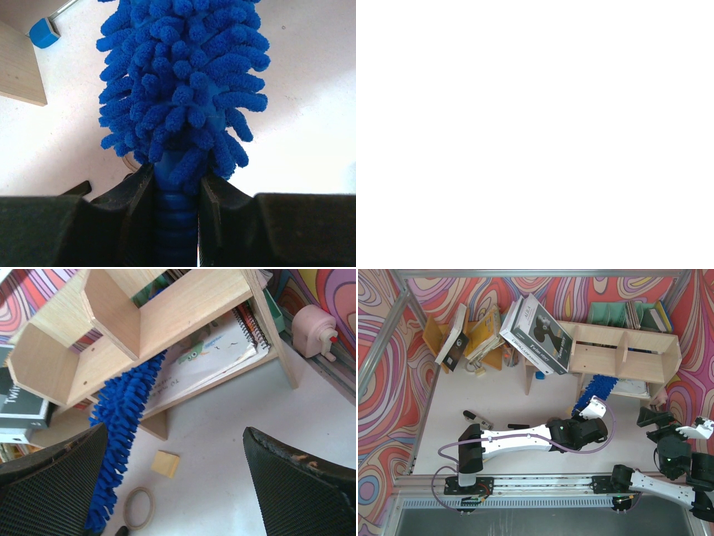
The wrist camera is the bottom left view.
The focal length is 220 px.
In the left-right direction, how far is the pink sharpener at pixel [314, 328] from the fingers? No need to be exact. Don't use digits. right twenty-five centimetres
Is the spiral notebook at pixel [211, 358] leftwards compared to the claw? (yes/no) no
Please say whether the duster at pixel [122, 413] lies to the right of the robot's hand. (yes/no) no
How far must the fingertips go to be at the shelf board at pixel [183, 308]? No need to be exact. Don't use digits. twenty-five centimetres
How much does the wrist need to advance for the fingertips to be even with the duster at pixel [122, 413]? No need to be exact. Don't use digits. twelve centimetres
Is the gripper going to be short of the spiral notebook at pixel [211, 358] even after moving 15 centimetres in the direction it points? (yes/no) yes
